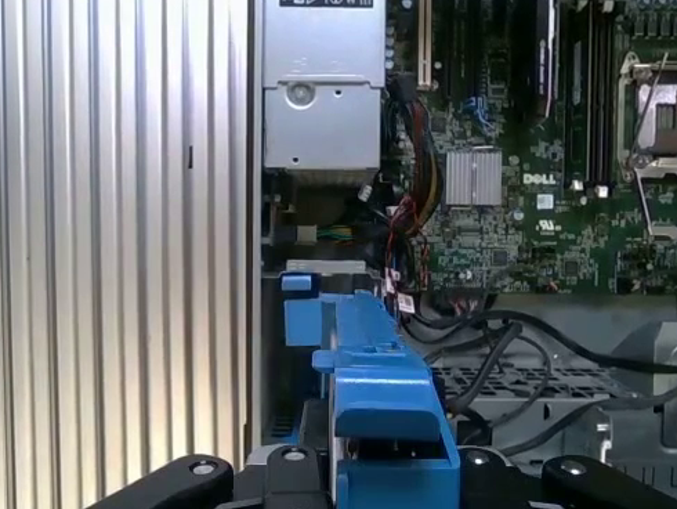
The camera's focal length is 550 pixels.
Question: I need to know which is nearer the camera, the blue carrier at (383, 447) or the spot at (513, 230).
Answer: The blue carrier at (383, 447)

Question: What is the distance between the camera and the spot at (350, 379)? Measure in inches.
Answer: 4.3 inches

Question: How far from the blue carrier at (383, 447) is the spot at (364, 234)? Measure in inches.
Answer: 11.4 inches

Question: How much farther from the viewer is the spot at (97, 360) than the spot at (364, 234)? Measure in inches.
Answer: 2.6 inches

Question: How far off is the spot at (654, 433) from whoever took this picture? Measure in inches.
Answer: 14.7 inches

